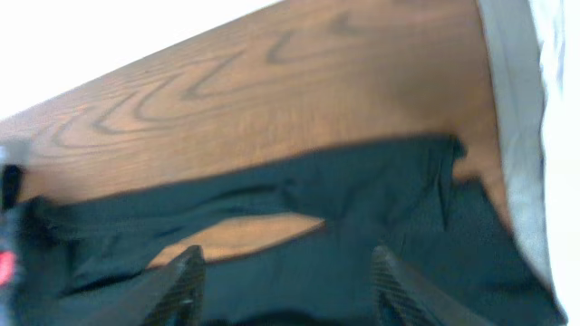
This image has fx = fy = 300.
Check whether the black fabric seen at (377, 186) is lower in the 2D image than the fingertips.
No.
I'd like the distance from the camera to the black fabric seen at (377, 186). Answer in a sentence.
From where the picture was taken, the black fabric seen at (377, 186) is about 294 millimeters away.
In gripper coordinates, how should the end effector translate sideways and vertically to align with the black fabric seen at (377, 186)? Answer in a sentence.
To line the gripper up with the black fabric seen at (377, 186) in its own frame, it should move 89 millimeters to the right and 74 millimeters down.
